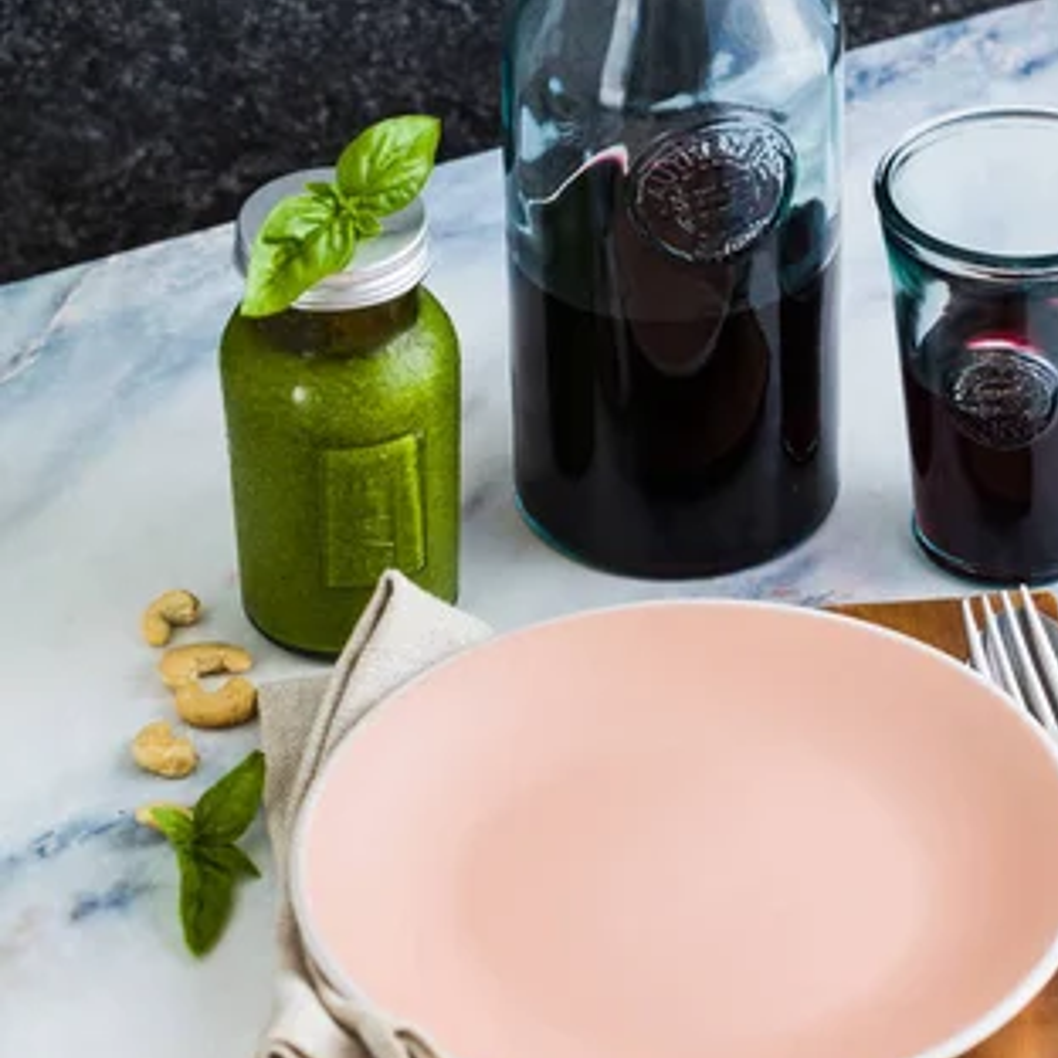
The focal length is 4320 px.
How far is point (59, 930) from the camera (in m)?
1.149
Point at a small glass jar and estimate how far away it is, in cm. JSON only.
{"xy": [344, 435], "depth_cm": 118.4}
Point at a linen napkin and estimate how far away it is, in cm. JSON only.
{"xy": [330, 1056], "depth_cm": 104.5}
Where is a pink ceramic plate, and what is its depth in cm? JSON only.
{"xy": [693, 863], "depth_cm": 113.2}
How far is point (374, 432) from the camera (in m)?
1.187
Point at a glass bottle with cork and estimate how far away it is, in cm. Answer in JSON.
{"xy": [669, 120], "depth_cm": 119.6}
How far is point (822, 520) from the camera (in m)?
1.292
